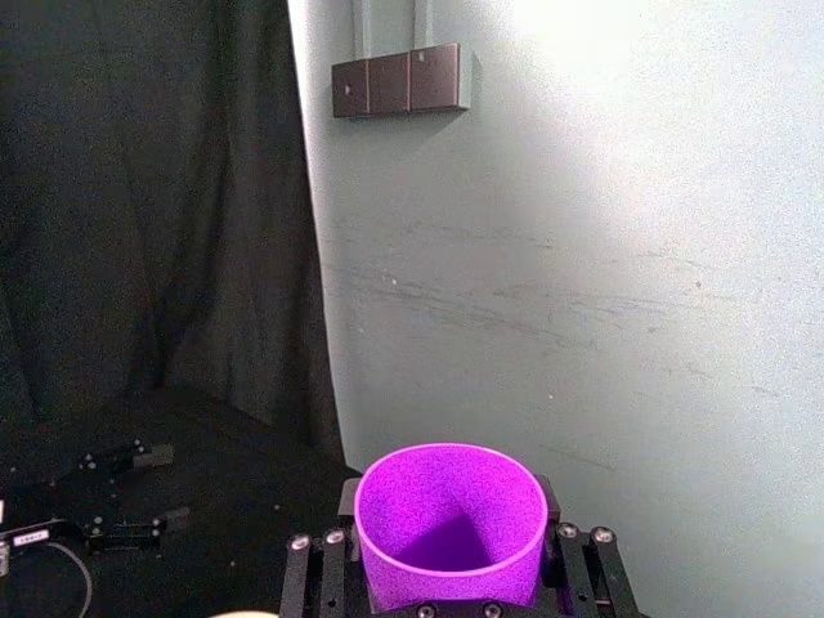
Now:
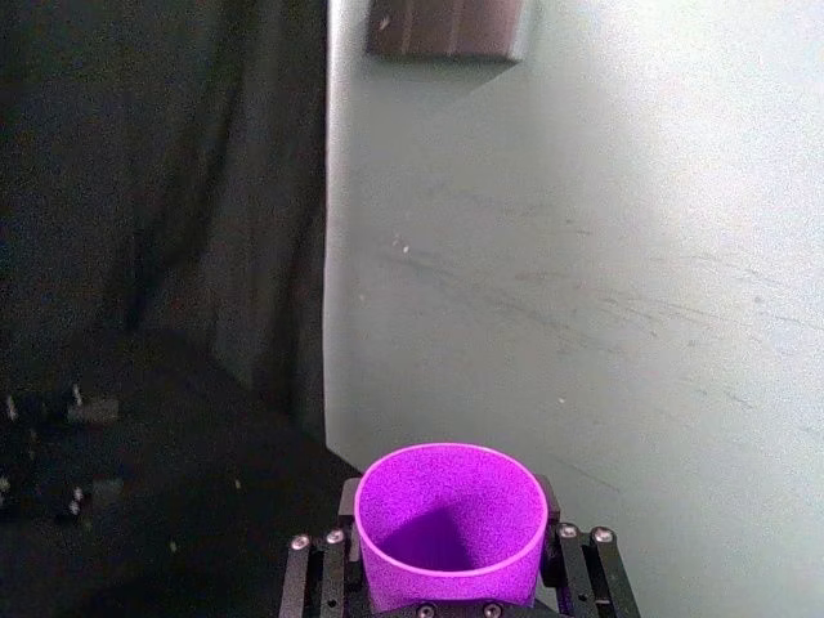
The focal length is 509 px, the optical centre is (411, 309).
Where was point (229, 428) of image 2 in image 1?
[260, 461]
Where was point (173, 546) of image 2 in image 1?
[233, 564]
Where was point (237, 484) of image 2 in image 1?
[276, 508]
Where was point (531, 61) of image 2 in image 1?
[476, 107]
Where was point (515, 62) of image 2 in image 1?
[464, 110]
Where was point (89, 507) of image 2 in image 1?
[166, 534]
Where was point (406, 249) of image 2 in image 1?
[394, 282]
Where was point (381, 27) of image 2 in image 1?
[346, 92]
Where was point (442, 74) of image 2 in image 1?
[403, 125]
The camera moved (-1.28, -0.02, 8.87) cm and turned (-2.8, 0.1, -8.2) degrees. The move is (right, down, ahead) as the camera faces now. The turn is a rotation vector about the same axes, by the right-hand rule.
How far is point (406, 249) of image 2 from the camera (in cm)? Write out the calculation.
Match in image 1: (394, 282)
Lens distortion: small
Without the rotation = (394, 282) rotated by (2.8, -0.1, 8.2) degrees = (399, 255)
Disparity in x = 399 − 406 = -7 px, too small to triangulate
Depth ≈ 85.4 cm
